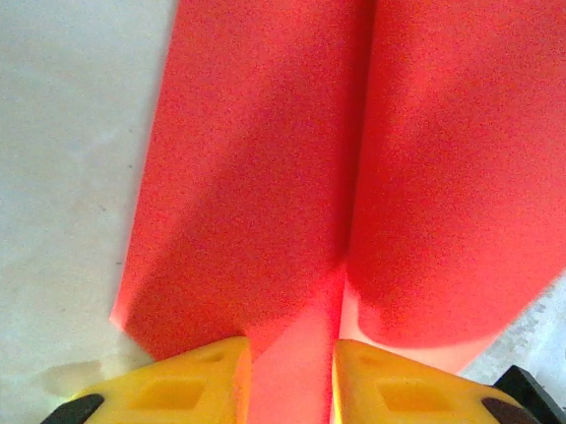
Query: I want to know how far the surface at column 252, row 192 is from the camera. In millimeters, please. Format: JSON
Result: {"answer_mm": 76}
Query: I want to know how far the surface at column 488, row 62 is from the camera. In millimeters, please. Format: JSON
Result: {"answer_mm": 79}
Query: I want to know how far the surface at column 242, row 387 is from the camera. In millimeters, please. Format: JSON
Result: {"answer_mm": 82}
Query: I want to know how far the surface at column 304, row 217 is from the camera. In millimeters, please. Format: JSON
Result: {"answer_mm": 87}
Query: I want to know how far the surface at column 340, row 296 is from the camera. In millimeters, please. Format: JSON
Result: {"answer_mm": 104}
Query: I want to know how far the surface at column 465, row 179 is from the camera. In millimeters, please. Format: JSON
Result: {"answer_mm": 85}
